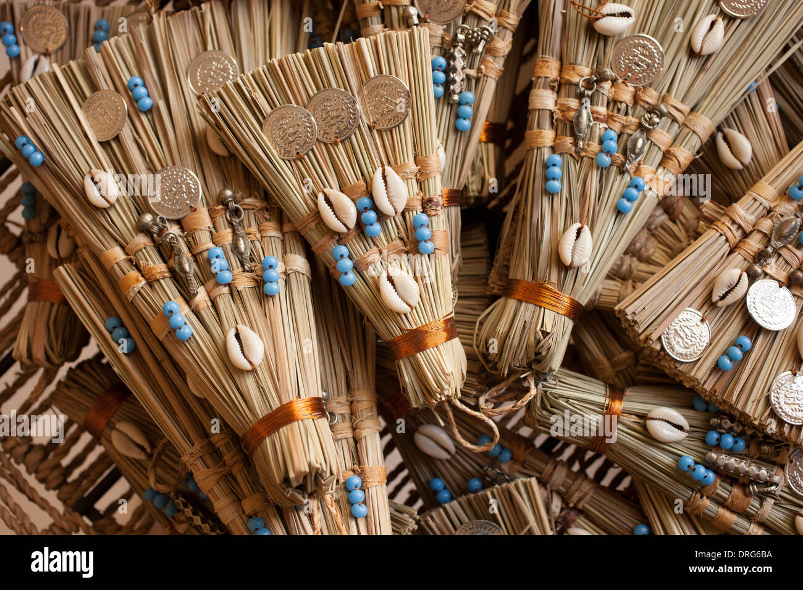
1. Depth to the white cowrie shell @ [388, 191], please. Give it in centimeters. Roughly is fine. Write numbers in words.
forty-four centimetres
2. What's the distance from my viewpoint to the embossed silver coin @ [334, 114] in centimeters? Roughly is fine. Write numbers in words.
forty-four centimetres
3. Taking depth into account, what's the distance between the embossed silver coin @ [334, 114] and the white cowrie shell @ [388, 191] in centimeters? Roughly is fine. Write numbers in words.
three centimetres
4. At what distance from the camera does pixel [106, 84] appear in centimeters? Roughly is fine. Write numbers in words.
forty-six centimetres
